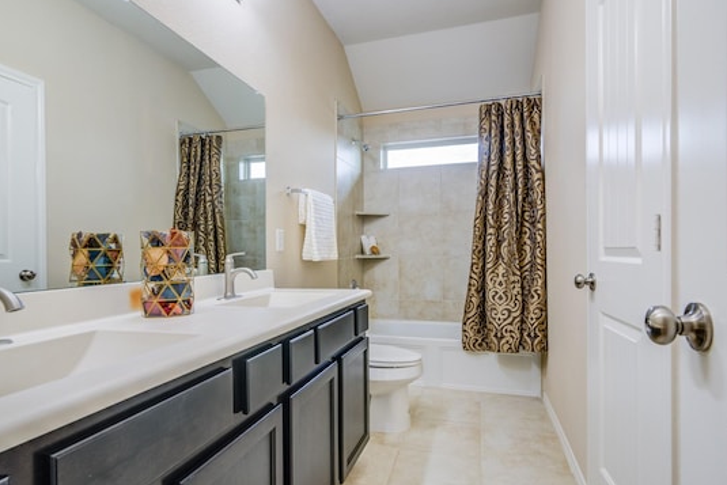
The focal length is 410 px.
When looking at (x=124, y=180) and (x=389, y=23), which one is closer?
(x=124, y=180)

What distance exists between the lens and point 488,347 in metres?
2.90

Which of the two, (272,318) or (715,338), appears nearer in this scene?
(715,338)

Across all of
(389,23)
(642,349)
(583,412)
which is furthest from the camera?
(389,23)

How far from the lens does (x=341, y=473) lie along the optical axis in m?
1.56

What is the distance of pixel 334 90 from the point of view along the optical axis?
3004 mm

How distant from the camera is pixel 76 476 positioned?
0.54 meters

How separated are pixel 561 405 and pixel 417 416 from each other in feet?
2.63

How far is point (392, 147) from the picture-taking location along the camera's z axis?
12.3 ft

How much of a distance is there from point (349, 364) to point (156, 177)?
1.01 metres

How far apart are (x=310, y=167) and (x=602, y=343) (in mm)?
1804

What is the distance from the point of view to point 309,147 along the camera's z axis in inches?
99.1

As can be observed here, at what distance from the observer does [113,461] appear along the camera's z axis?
1.95 ft

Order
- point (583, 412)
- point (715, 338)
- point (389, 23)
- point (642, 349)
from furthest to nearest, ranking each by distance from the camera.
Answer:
point (389, 23), point (583, 412), point (642, 349), point (715, 338)

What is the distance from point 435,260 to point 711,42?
2978 mm

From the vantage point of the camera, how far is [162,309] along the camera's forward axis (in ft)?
3.82

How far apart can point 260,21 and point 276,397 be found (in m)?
1.77

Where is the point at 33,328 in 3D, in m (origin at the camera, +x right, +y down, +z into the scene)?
(-0.78, 0.20, 0.94)

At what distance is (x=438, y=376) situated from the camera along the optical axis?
10.00 ft

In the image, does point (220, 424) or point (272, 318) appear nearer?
point (220, 424)

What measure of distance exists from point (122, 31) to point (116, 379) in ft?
3.68

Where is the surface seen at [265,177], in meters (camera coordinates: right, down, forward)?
(-0.48, -0.32, 1.99)

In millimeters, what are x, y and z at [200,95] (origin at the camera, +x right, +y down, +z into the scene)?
(-641, -576, 1563)
